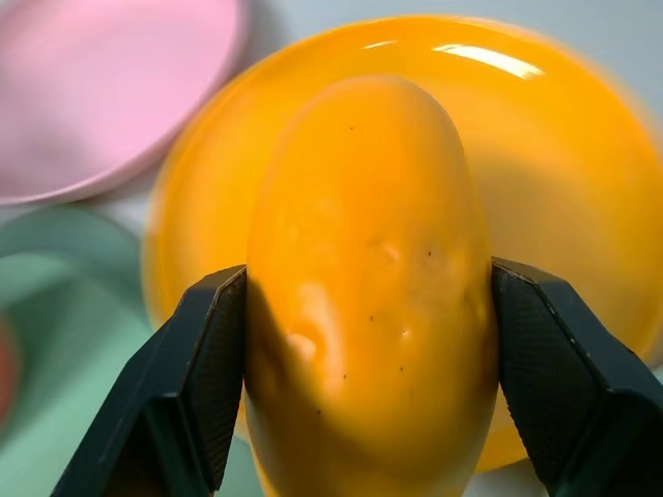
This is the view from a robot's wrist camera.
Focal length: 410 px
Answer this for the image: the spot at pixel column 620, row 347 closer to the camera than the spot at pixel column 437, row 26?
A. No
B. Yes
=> B
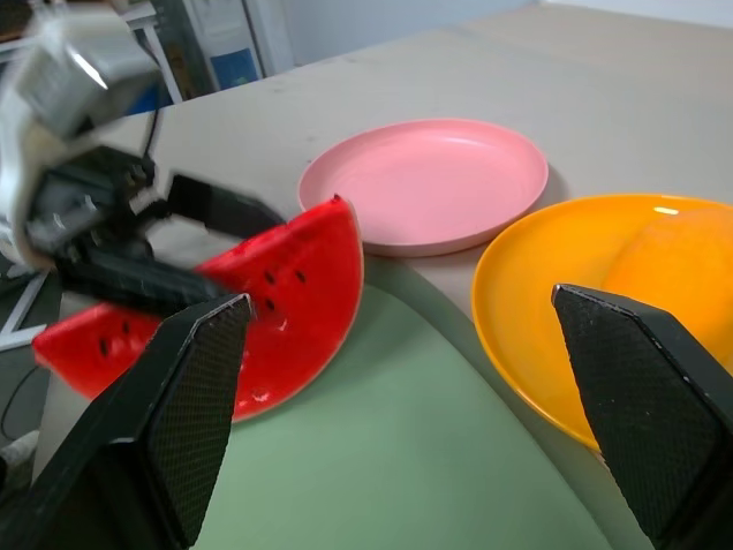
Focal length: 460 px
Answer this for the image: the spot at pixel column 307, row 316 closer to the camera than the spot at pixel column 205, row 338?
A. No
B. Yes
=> A
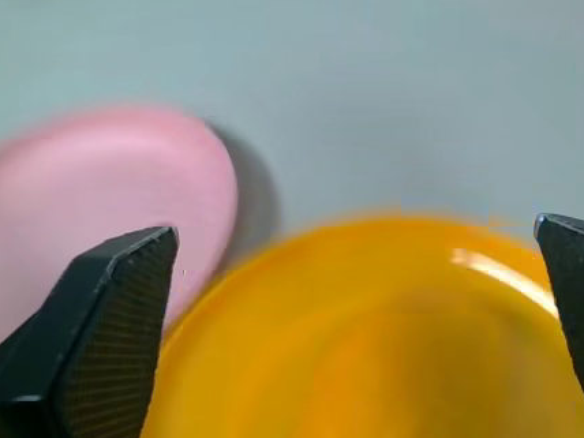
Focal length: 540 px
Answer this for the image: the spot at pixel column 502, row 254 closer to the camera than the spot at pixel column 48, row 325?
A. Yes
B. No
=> B
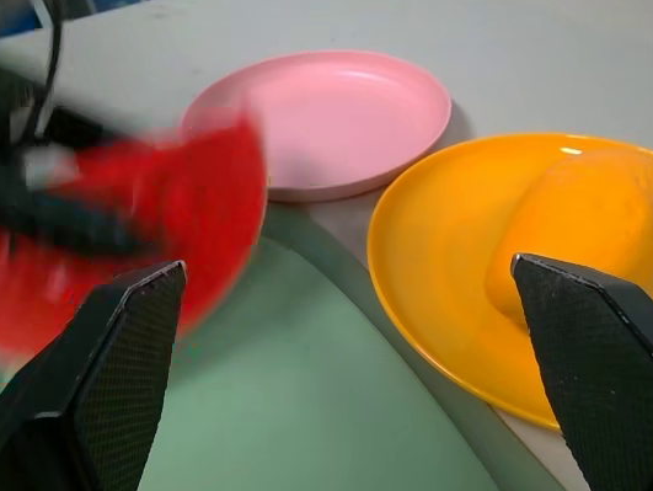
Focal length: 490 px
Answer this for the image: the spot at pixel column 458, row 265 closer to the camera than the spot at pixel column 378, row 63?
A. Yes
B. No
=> A
